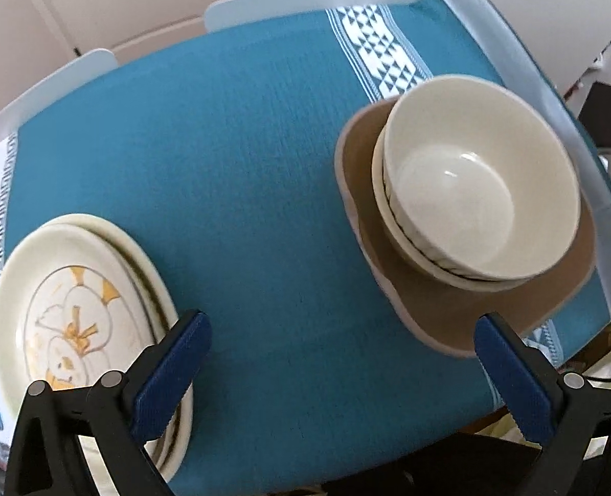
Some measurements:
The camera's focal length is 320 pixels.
depth reading for the brown handled dish at (472, 300): 19.4 cm.
the blue-clothed bench at (242, 157) range from camera: 22.8 cm.
the point at (371, 87) range from camera: 24.9 cm.
the point at (410, 297) depth: 19.5 cm.
camera depth of the point at (120, 377): 7.1 cm.
